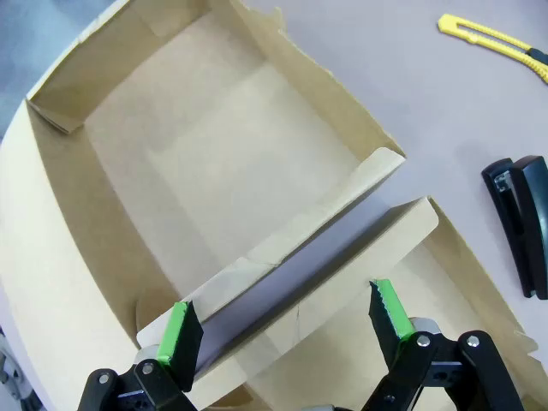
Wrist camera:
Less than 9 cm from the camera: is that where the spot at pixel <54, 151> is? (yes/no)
No.
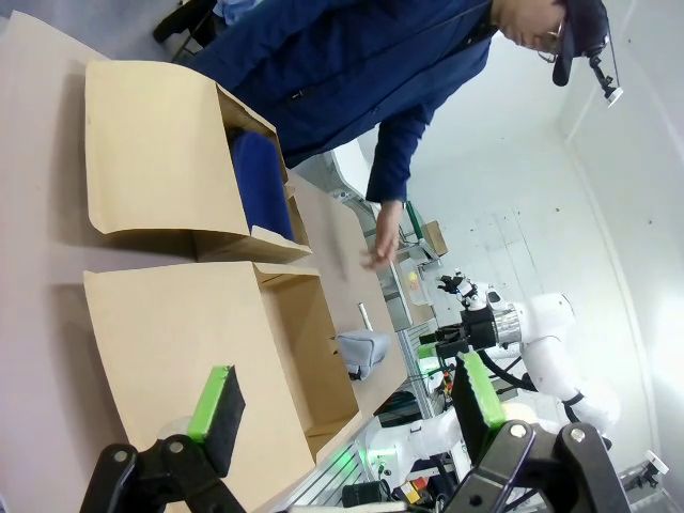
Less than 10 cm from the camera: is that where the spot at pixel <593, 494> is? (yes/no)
Yes.
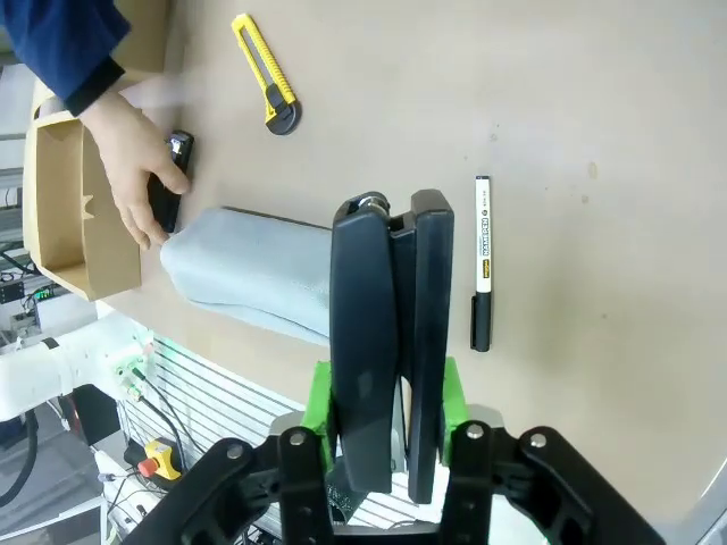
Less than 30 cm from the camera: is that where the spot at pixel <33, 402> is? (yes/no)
No.
